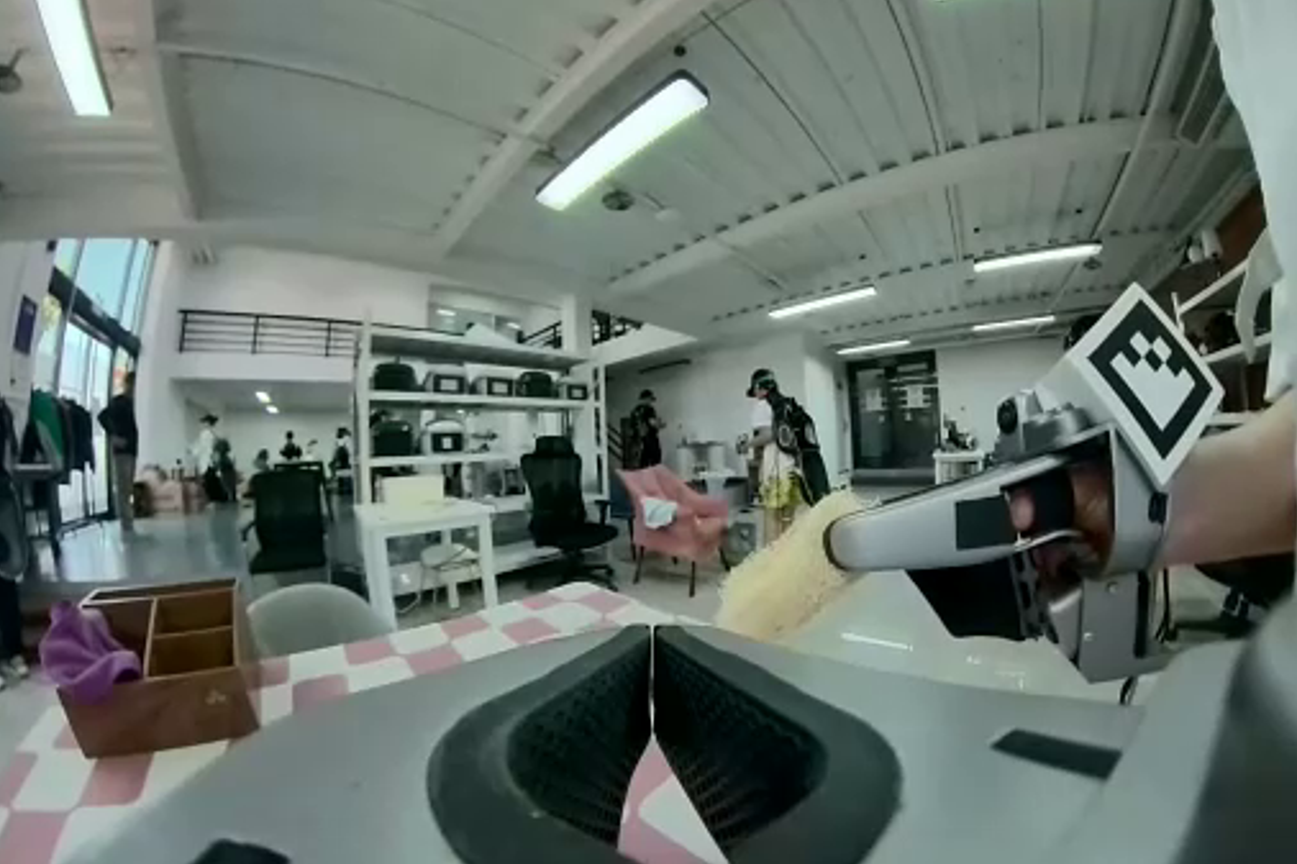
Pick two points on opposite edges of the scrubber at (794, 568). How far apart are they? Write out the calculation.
Physical size ≈ 3.9 cm
Edges: (771, 541), (825, 603)
Apparent size = √((825 - 771)² + (603 - 541)²) = 82 px
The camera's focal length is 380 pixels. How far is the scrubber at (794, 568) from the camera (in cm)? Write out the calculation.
Depth = focal length × physical size / apparent size = 380 × 3.9 / 82 = 18.1 cm
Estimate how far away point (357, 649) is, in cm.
39.4
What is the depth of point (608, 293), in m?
4.14
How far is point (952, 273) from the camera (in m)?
3.39
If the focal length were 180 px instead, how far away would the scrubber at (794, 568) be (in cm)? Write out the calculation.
Depth = focal length × physical size / apparent size = 180 × 3.9 / 82 = 8.6 cm
